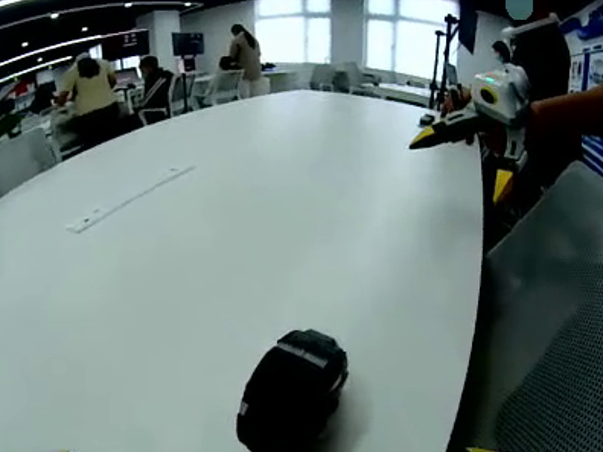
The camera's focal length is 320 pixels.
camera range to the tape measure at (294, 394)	15.7 cm.
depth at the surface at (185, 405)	21.8 cm.
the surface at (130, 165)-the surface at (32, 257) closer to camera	The surface at (32, 257).
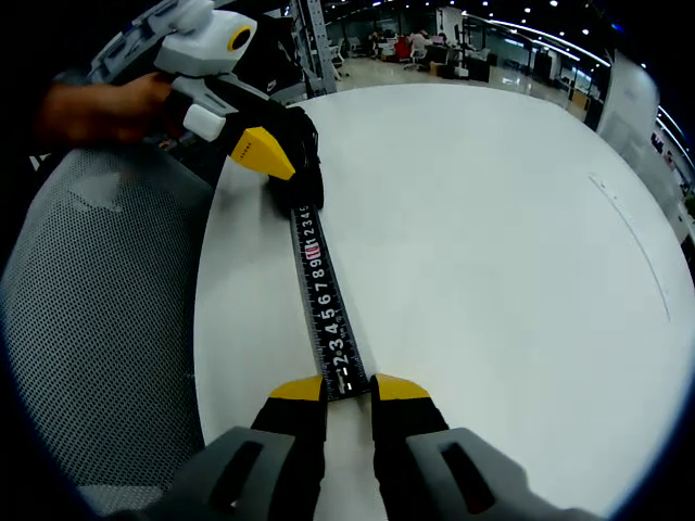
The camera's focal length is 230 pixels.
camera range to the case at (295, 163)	16.0 cm.
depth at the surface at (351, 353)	12.0 cm.
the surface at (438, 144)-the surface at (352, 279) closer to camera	The surface at (352, 279).
